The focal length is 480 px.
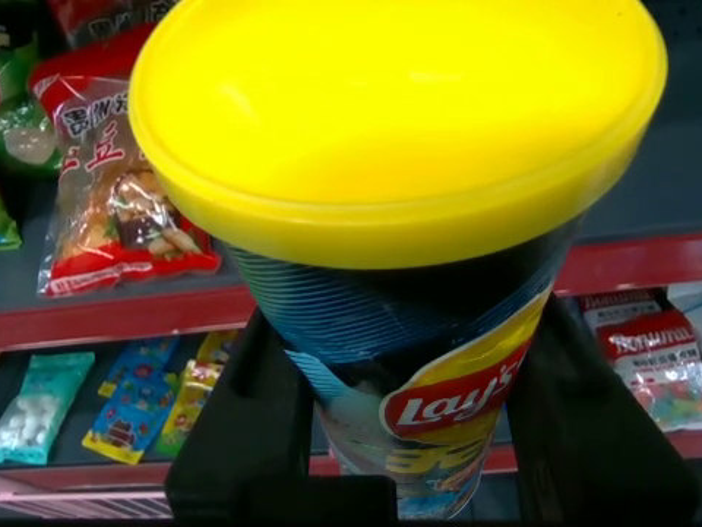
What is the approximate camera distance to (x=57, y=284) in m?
0.45

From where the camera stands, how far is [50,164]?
0.59 m

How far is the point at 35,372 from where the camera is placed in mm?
904

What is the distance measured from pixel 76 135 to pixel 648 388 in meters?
0.77

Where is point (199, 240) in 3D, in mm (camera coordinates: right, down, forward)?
(-130, -19, 420)

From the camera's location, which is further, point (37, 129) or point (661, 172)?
point (37, 129)

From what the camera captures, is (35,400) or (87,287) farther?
(35,400)

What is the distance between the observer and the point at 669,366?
650 mm

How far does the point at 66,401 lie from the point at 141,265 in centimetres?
58.5

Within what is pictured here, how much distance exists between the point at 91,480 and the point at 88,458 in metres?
0.04

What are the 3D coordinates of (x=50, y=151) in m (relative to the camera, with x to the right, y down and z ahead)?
(-0.356, -0.133, 0.578)

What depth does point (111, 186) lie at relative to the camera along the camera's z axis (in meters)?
0.44

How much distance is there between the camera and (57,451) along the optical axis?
806 millimetres

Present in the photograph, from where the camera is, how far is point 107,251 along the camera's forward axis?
43.4 cm

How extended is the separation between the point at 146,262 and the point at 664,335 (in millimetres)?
691

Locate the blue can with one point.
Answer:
(397, 132)

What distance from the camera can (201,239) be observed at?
422 millimetres

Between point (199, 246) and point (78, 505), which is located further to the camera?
point (78, 505)
